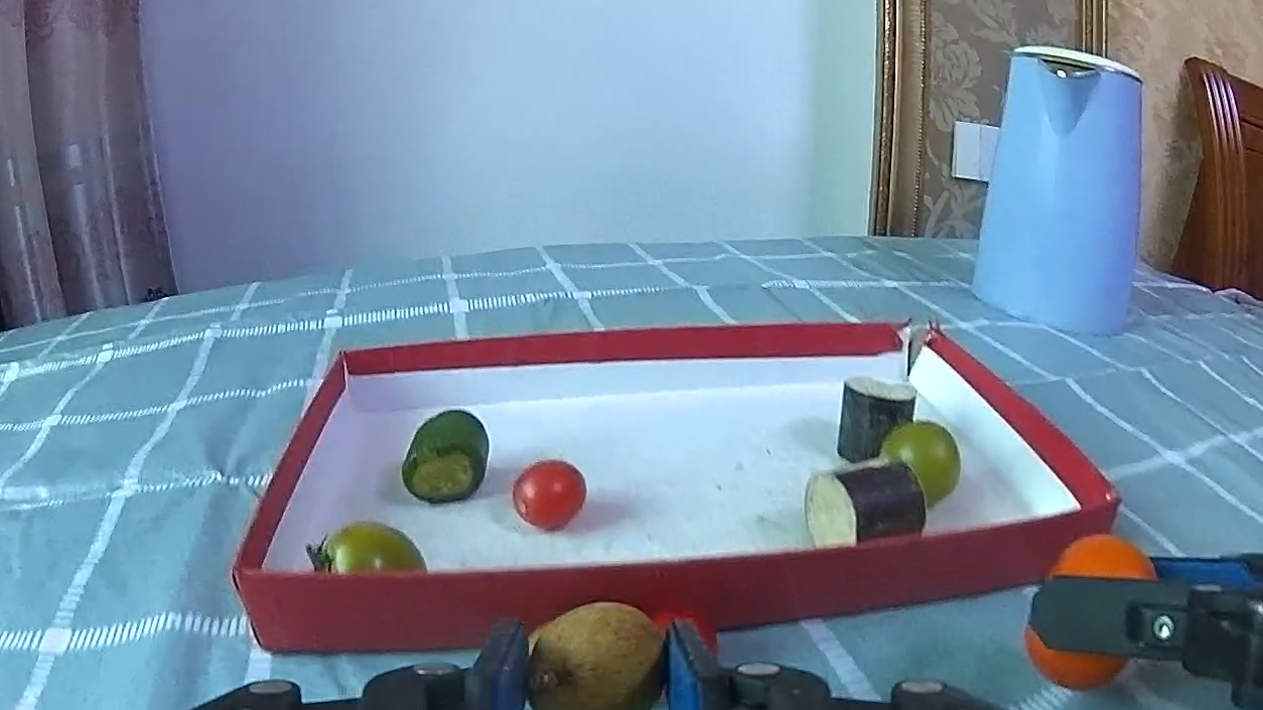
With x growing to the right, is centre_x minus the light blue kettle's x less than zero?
Yes.
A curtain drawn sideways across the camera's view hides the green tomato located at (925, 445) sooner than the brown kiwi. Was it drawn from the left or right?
Right.
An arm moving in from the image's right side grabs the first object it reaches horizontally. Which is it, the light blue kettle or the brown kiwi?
The light blue kettle.
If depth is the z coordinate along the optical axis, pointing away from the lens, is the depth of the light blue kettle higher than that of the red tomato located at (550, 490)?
Yes.
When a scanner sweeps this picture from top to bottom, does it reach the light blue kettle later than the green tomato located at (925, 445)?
No.
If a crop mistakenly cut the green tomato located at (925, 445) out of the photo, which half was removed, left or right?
Right.
